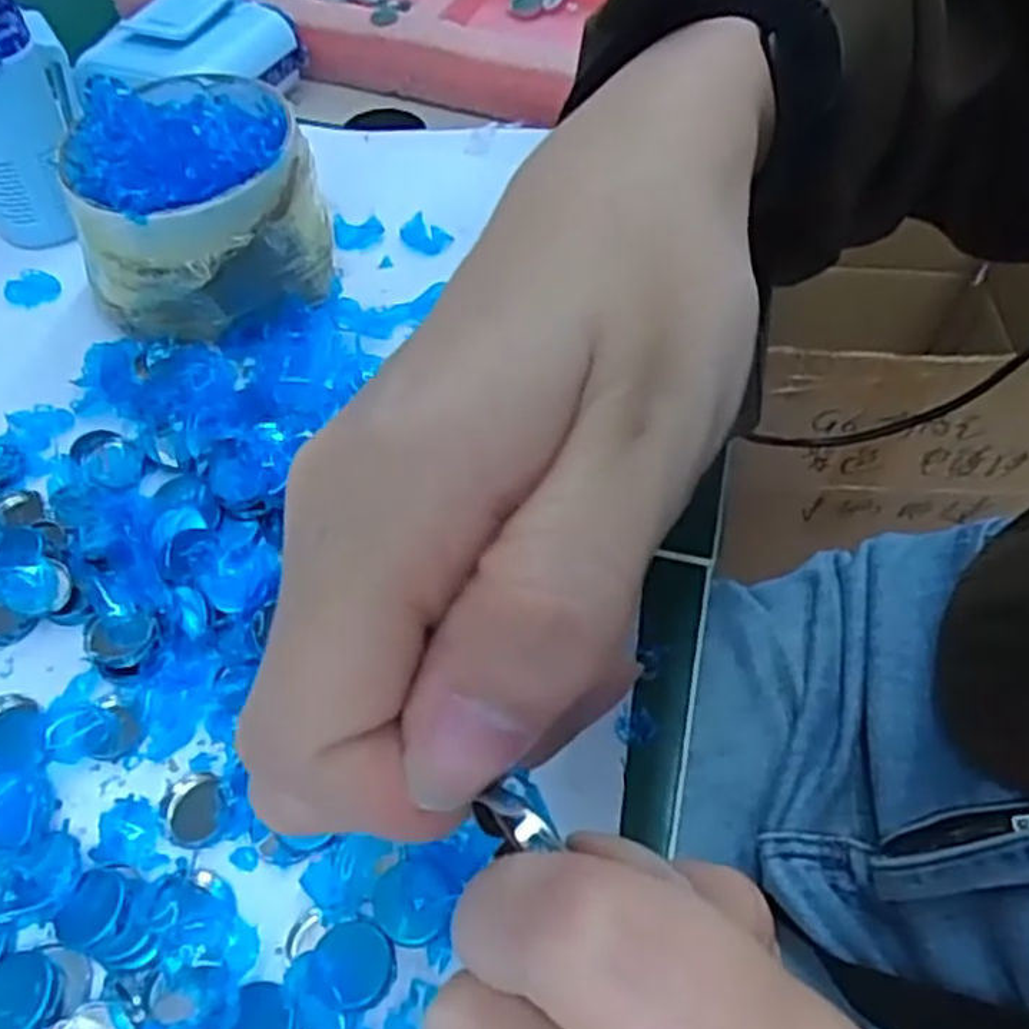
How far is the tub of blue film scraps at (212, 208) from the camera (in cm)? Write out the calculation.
Opposite edges: (68, 208), (326, 208)
Real size ≈ 9.1 cm
Size in pixels = 326 - 68 = 258 px
Focal length ≈ 930 px
Distance = focal length · real size / size in pixels = 930 · 9.1 / 258 = 32.8 cm
